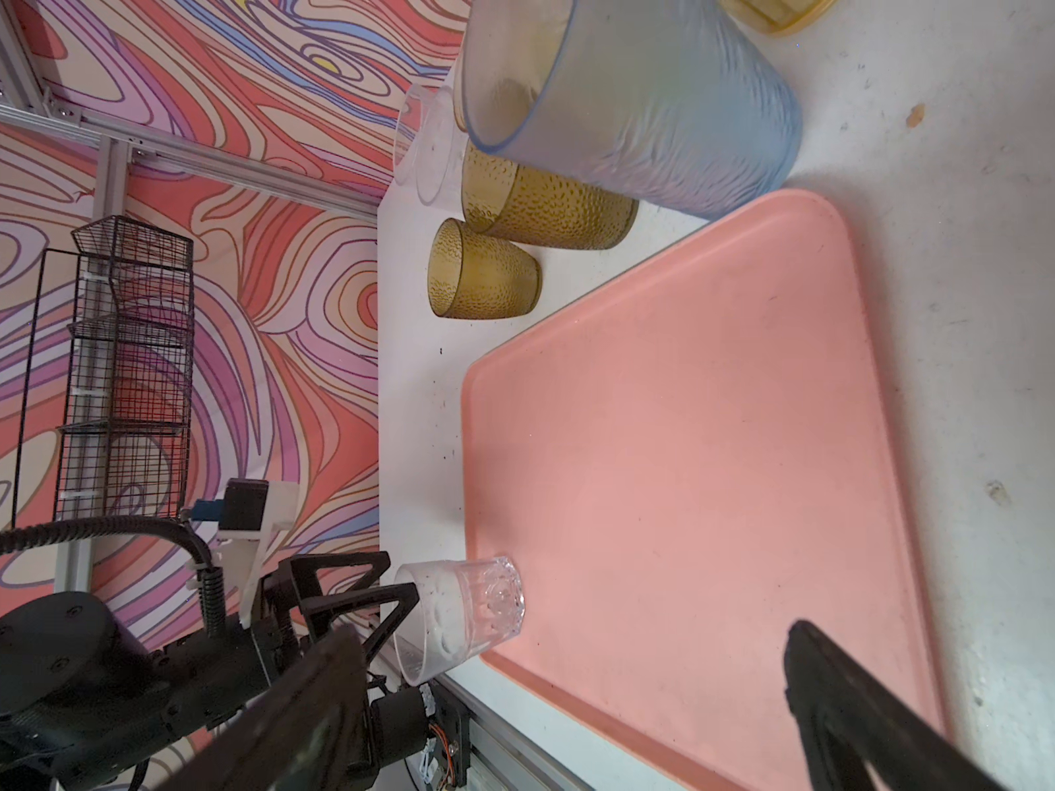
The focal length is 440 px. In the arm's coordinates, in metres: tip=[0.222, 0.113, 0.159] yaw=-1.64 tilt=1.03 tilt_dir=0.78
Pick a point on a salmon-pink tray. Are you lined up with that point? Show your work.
Salmon-pink tray: at (682, 487)
Where the gripper would land if lowered straight down: (851, 559)
Offset right in the picture ≈ -0.087 m
Offset up in the picture ≈ 0.024 m
Picture right, in the arm's axes = (cos(yaw), sin(yaw)) = (cos(-1.64), sin(-1.64)) = (-0.069, -0.998)
Picture up, in the arm's axes = (-sin(yaw), cos(yaw)) = (0.998, -0.069)
Move = offset right × picture right + offset up × picture up = -0.087 × (-0.069, -0.998) + 0.024 × (0.998, -0.069) = (0.030, 0.085) m
New position = tip + move = (0.222, 0.113) + (0.030, 0.085) = (0.252, 0.198) m
Distance to move = √(0.030² + 0.085²) = 0.090 m
Lined up (within 0.02 m)? 0.090 ≥ 0.02, so no
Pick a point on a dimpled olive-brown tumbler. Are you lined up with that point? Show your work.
Dimpled olive-brown tumbler: at (484, 275)
Where the gripper would land if lowered straight down: (851, 559)
Offset right in the picture ≈ -0.220 m
Offset up in the picture ≈ 0.171 m
Picture right, in the arm's axes = (cos(yaw), sin(yaw)) = (cos(-1.64), sin(-1.64)) = (-0.069, -0.998)
Picture up, in the arm's axes = (-sin(yaw), cos(yaw)) = (0.998, -0.069)
Move = offset right × picture right + offset up × picture up = -0.220 × (-0.069, -0.998) + 0.171 × (0.998, -0.069) = (0.186, 0.208) m
New position = tip + move = (0.222, 0.113) + (0.186, 0.208) = (0.408, 0.321) m
Distance to move = √(0.186² + 0.208²) = 0.279 m
Lined up (within 0.02 m)? 0.279 ≥ 0.02, so no
